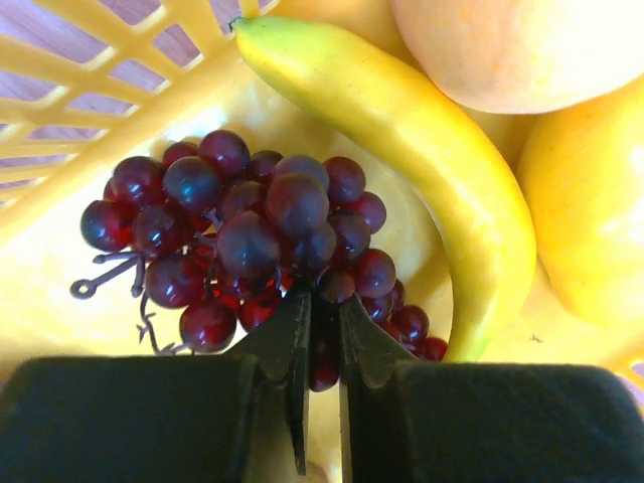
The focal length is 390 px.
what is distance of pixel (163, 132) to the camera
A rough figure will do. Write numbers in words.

fifteen centimetres

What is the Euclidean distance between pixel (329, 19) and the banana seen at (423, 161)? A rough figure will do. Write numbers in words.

six centimetres

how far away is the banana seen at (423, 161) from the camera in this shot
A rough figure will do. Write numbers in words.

fourteen centimetres

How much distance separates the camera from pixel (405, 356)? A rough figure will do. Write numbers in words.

eight centimetres

